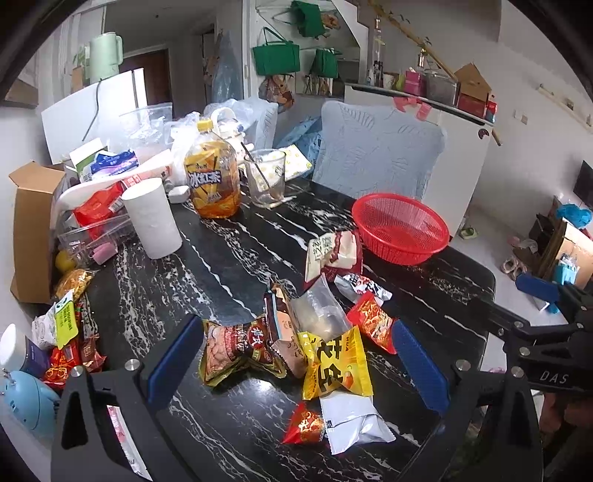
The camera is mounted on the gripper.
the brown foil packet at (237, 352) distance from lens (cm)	20.1
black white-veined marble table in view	yes
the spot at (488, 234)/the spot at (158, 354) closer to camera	spot at (158, 354)
